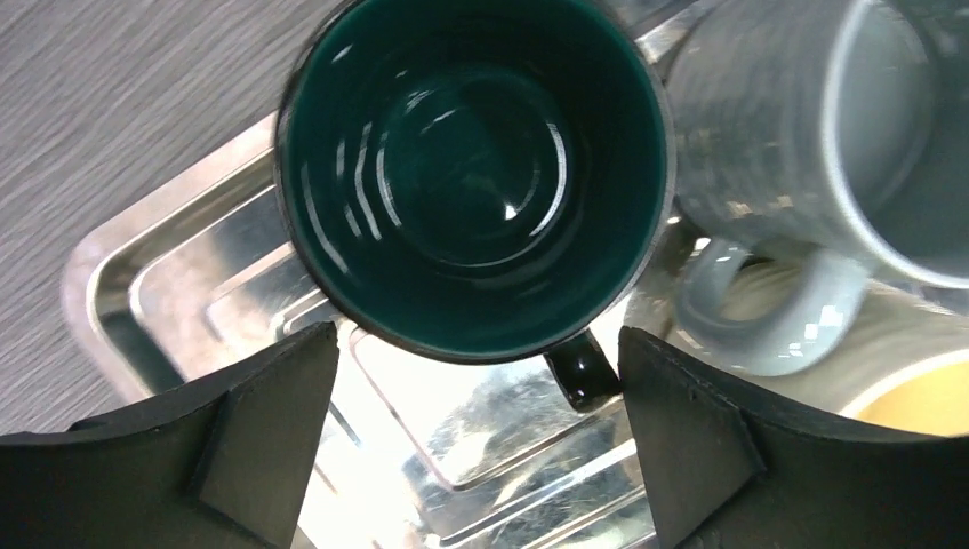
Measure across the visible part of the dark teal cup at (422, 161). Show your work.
Real span ≈ 8.5 cm
Edges: (278, 123), (659, 226)
Span in the image = √((659 − 278)² + (226 − 123)²) = 395 px
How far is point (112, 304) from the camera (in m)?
0.200
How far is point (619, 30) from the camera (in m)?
0.104
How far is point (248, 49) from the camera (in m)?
0.181
